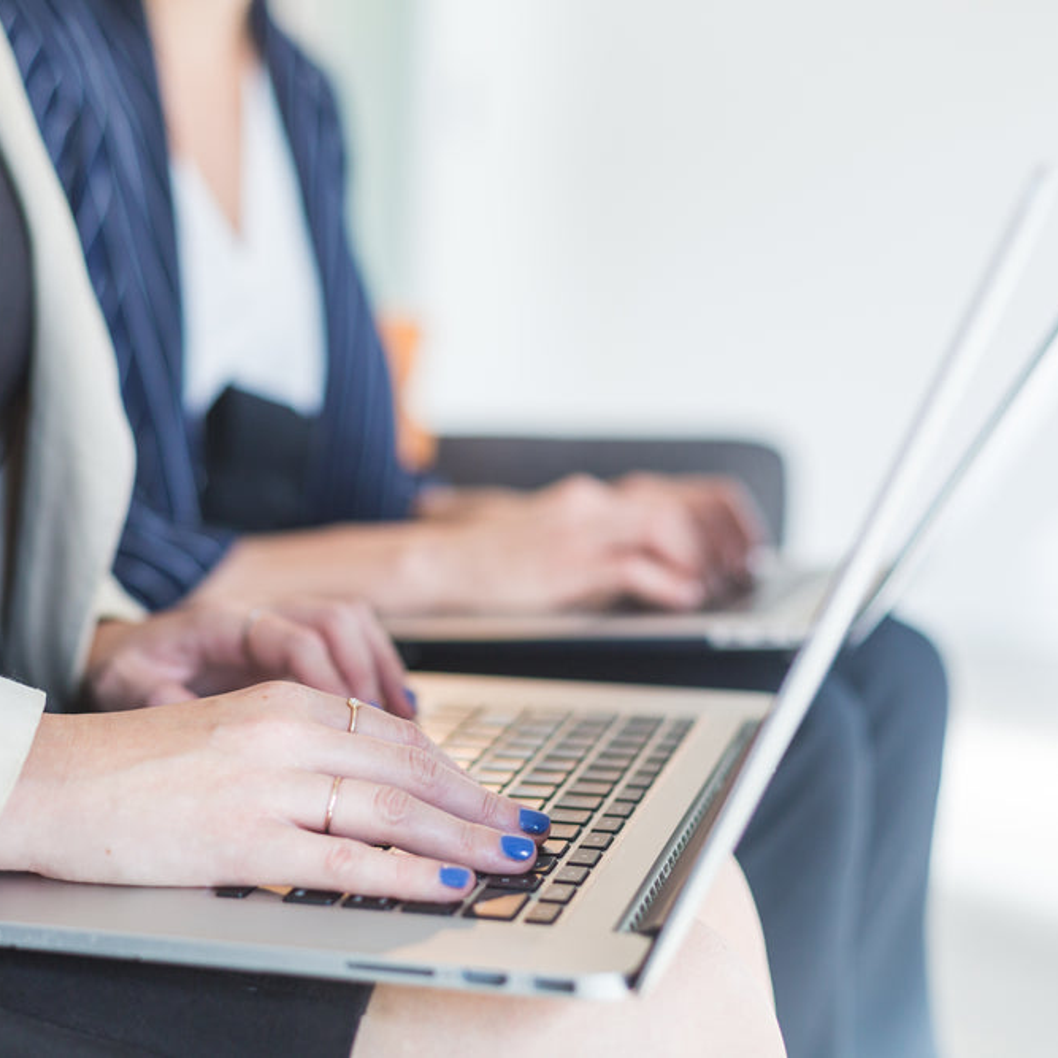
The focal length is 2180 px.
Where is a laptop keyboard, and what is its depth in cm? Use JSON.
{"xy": [538, 779], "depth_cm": 77.3}
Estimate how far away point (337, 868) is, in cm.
65.5
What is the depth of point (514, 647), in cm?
106.5
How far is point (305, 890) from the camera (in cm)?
66.1
